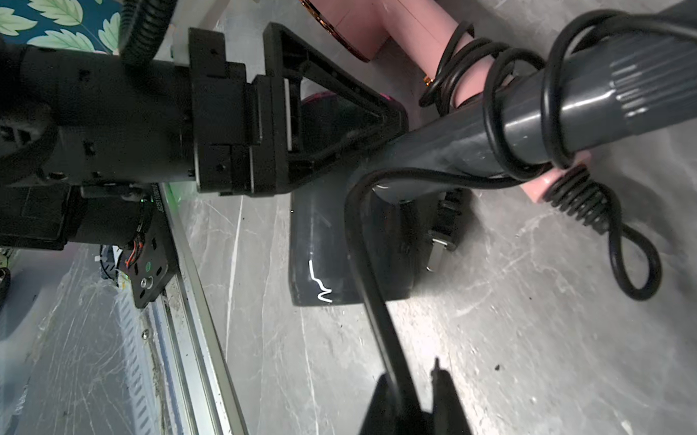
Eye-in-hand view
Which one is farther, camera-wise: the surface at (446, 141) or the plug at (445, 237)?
plug at (445, 237)
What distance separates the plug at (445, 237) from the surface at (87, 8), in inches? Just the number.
26.3
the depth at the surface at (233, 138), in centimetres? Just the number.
17.1
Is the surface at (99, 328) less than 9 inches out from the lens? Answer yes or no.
No.
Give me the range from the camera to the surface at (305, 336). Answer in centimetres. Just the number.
28.0
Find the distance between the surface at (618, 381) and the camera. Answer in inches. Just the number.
5.8
